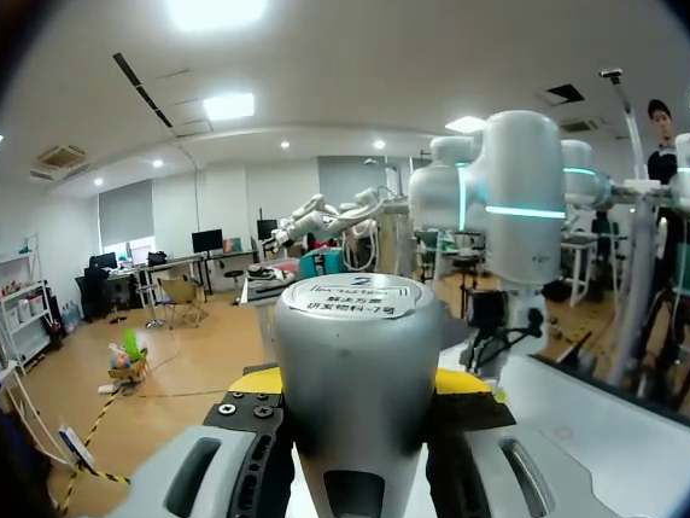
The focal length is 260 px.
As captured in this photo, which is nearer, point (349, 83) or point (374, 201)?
point (374, 201)

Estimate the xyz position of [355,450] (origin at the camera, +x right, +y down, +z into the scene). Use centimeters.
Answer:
(0.2, 6.3, 6.7)

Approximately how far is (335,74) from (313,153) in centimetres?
275.7

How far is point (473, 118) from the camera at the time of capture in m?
3.265

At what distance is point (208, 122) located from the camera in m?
2.709

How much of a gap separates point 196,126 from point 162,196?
7.058ft

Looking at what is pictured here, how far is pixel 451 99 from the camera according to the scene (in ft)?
8.834

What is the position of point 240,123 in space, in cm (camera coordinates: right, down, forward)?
(-151.1, -190.0, 304.3)

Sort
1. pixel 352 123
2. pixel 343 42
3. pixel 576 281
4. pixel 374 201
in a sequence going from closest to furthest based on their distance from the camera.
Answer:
pixel 374 201 → pixel 343 42 → pixel 576 281 → pixel 352 123

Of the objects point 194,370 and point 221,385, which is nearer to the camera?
point 221,385

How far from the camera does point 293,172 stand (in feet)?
16.112

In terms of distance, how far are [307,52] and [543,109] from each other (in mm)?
3260

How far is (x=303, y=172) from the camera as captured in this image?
4979mm

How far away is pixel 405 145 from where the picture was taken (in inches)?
184.68

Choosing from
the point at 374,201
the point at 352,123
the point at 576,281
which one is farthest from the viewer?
the point at 352,123

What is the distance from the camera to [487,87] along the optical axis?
2.191 metres

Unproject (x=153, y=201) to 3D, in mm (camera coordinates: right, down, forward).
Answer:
(-3853, -1146, 3964)

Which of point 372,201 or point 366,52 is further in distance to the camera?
point 366,52

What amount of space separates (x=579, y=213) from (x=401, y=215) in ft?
7.832

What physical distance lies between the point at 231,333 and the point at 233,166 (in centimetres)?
329.9

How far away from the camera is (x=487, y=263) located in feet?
0.848

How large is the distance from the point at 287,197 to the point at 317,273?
3.793 metres

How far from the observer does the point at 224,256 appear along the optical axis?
4.242 meters
